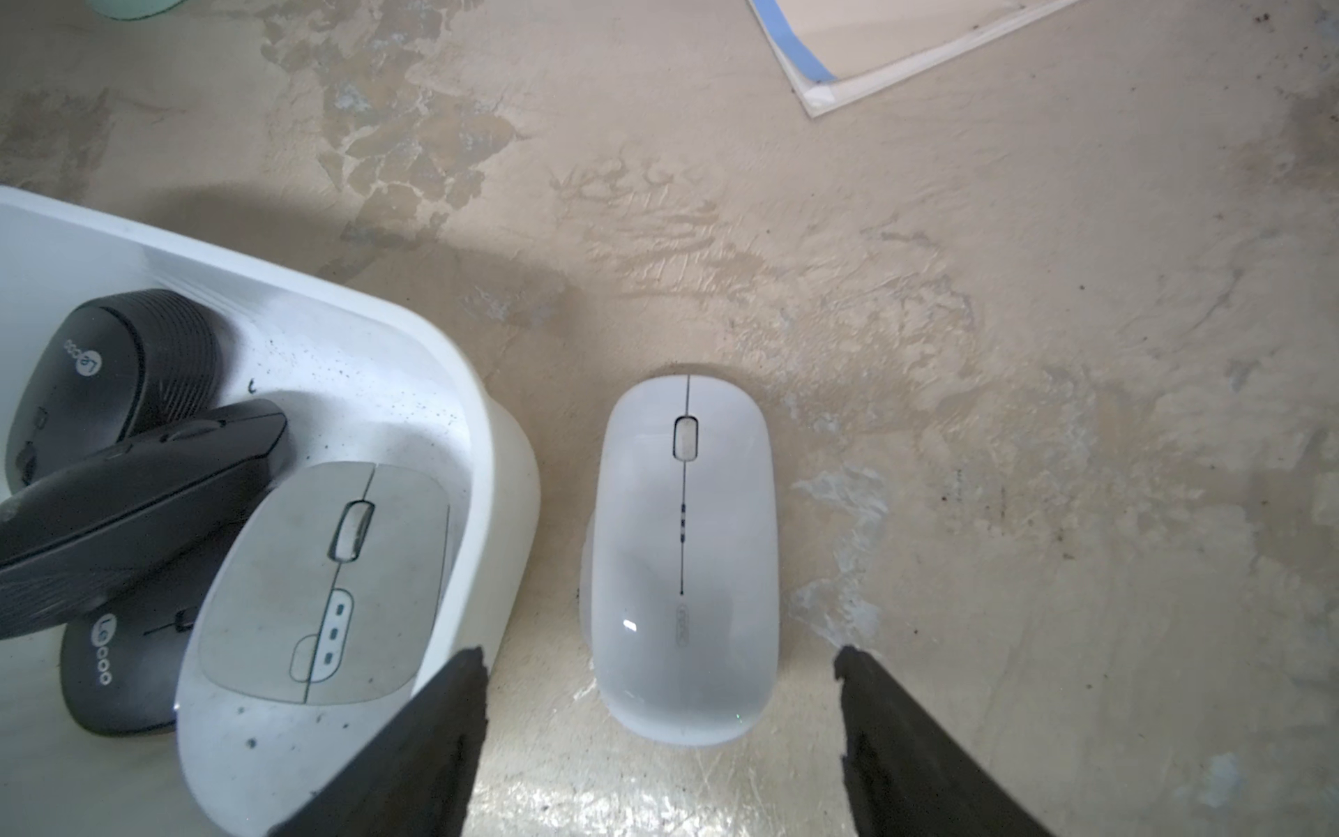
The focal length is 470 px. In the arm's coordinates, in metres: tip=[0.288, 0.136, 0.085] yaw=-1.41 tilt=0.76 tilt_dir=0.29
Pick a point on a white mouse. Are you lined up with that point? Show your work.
White mouse: at (681, 623)
Spot straight below the gripper: (680, 648)
Gap right in the picture ≈ 0.000 m
Gap up in the picture ≈ 0.007 m
Picture right, in the arm's axes = (cos(yaw), sin(yaw)) = (cos(-1.41), sin(-1.41)) = (0.160, -0.987)
Picture up, in the arm's axes = (-sin(yaw), cos(yaw)) = (0.987, 0.160)
Move = gap right × picture right + gap up × picture up = 0.000 × (0.160, -0.987) + 0.007 × (0.987, 0.160) = (0.007, 0.001) m
New position = tip + move = (0.288, 0.136) + (0.007, 0.001) = (0.295, 0.137) m
Distance to move = √(0.007² + 0.001²) = 0.007 m
Lined up (within 0.02 m)? 0.007 < 0.02, so yes
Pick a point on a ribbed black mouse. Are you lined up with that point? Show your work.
Ribbed black mouse: at (127, 364)
Spot straight below the gripper: (680, 648)
Gap right in the picture ≈ -0.212 m
Gap up in the picture ≈ 0.087 m
Picture right, in the arm's axes = (cos(yaw), sin(yaw)) = (cos(-1.41), sin(-1.41)) = (0.160, -0.987)
Picture up, in the arm's axes = (-sin(yaw), cos(yaw)) = (0.987, 0.160)
Move = gap right × picture right + gap up × picture up = -0.212 × (0.160, -0.987) + 0.087 × (0.987, 0.160) = (0.052, 0.223) m
New position = tip + move = (0.288, 0.136) + (0.052, 0.223) = (0.340, 0.359) m
Distance to move = √(0.052² + 0.223²) = 0.229 m
Lined up (within 0.02 m)? 0.229 ≥ 0.02, so no
